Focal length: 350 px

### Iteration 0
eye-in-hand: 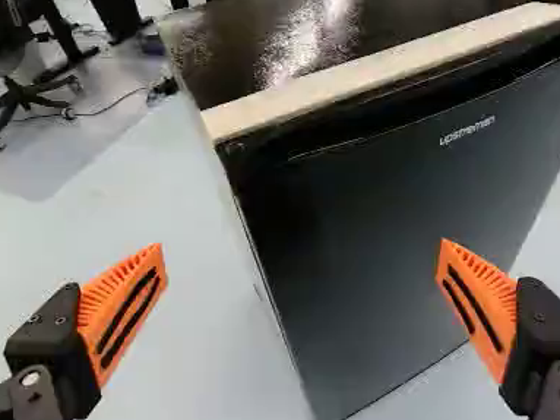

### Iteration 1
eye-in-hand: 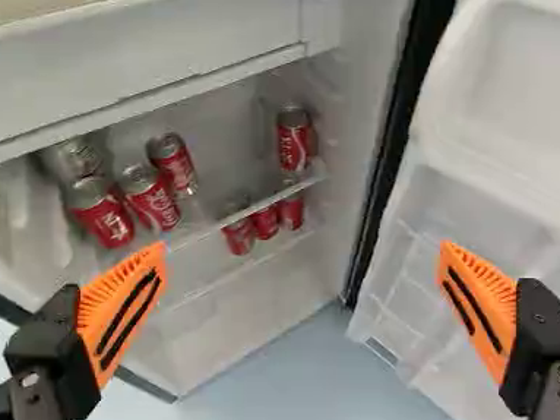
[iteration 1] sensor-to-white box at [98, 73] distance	0.303 m.
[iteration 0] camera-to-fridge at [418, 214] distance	0.385 m.
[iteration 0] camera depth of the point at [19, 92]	1.962 m.
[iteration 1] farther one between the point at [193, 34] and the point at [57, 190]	The point at [57, 190].
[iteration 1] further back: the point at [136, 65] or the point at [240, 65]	The point at [240, 65].
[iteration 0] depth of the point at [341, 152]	0.279 m.
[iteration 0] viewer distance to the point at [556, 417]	0.094 m.
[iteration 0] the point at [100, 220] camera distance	1.395 m.
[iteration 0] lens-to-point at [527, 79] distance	0.314 m.
